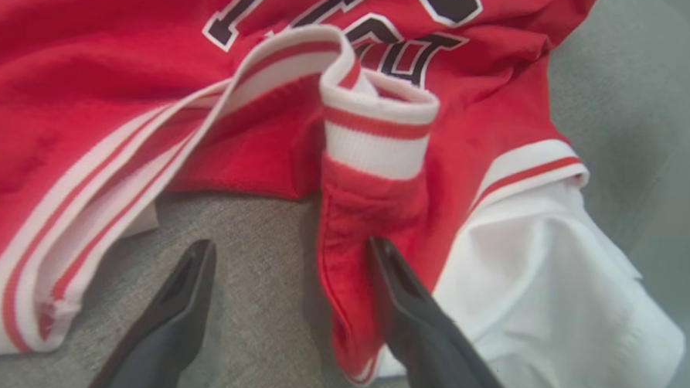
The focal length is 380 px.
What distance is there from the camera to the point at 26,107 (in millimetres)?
110

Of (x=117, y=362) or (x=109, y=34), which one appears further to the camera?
(x=109, y=34)

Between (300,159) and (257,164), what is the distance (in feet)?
0.052

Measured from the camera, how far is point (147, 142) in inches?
4.80

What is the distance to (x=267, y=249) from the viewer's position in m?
0.136

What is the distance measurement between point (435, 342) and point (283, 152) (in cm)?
9.2

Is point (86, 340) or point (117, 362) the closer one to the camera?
point (117, 362)

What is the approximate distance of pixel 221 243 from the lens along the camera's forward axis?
12.9 centimetres

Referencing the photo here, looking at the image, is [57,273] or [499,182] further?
[499,182]

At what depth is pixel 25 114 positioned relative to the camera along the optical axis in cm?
10.9

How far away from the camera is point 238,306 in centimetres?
12.3

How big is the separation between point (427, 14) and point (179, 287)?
13.3 centimetres

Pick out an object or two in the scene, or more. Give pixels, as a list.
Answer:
- red shoulder strap (350, 267)

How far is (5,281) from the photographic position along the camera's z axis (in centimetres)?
9.0

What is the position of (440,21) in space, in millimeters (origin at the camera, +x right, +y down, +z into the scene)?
(36, -66, 154)

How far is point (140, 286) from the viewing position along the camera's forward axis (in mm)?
112

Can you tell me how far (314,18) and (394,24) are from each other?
3.1 centimetres

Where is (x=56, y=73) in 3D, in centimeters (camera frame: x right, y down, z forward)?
(-9.2, -3.9, 11.2)
